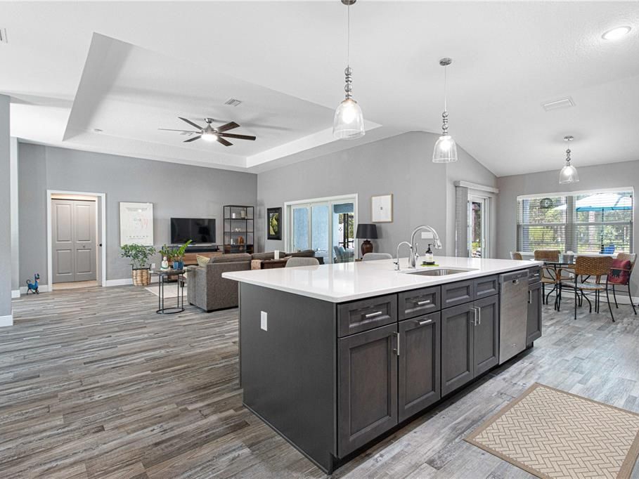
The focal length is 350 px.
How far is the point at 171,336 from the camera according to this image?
419cm

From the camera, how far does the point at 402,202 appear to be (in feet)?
19.7

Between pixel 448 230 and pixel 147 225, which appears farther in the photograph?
pixel 147 225

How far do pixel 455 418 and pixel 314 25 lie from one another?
309cm

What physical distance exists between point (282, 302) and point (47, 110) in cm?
530

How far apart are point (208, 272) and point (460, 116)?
4258mm

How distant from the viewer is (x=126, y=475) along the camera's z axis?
1.84 metres

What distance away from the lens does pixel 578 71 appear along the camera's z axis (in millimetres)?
3447

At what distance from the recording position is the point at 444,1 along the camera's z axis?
246 cm

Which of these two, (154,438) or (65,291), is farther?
(65,291)

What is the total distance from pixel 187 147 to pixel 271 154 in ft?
6.41

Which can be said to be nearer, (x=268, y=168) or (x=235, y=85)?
(x=235, y=85)

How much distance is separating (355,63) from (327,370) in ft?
9.37

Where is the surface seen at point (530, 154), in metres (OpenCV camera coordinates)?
(3.57, -1.44, 5.83)

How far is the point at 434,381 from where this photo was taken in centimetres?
232

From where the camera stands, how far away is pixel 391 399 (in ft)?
6.66

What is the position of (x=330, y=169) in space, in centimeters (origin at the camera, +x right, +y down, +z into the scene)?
(24, -151, 758)

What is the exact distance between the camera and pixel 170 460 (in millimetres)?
1957

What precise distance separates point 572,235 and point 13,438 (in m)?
7.77

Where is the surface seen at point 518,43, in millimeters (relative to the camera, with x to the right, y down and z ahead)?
(1694, -1671, 2935)

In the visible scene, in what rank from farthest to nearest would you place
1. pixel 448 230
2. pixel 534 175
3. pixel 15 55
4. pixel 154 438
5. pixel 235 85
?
pixel 534 175, pixel 448 230, pixel 235 85, pixel 15 55, pixel 154 438

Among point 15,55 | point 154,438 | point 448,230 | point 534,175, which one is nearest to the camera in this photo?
point 154,438

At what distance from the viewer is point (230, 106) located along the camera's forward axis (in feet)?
17.9
